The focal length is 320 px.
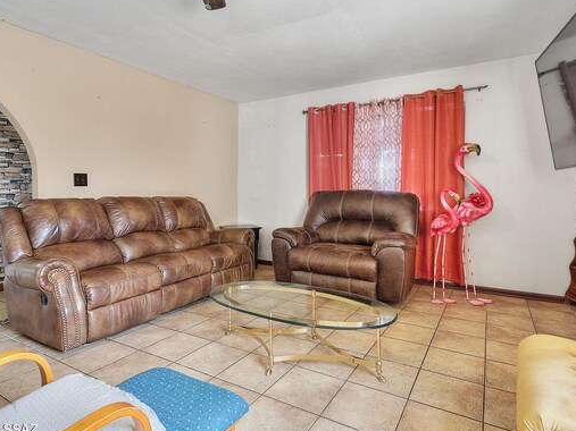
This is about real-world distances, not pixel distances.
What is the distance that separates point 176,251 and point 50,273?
1174mm

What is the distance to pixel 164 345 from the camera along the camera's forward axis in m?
2.19

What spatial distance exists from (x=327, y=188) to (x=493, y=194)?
1821mm

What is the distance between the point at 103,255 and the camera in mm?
2616

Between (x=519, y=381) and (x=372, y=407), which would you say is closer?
(x=519, y=381)

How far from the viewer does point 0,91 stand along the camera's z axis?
2556 millimetres

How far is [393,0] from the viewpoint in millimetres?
2126

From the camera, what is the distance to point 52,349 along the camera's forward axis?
2.16m

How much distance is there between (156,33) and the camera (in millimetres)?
2673

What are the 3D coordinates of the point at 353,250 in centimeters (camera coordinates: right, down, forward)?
(64, 33, 301)

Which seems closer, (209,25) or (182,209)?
(209,25)

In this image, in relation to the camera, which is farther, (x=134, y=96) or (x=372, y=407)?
(x=134, y=96)

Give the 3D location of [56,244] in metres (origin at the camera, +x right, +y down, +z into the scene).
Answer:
(-1.75, 0.22, 2.48)

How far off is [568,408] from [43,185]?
3.57 metres

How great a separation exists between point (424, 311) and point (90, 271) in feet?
8.79

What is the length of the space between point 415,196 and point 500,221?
34.6 inches

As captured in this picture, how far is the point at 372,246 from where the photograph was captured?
3.01m

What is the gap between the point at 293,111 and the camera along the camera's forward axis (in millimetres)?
4301

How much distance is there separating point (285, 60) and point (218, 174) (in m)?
1.94

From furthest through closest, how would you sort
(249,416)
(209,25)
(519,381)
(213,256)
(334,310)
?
(213,256), (209,25), (334,310), (249,416), (519,381)

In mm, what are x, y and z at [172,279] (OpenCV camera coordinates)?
(-951, 528, 2668)

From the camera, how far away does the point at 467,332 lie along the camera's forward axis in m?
2.28

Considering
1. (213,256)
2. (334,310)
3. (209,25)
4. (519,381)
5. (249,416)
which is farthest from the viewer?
(213,256)
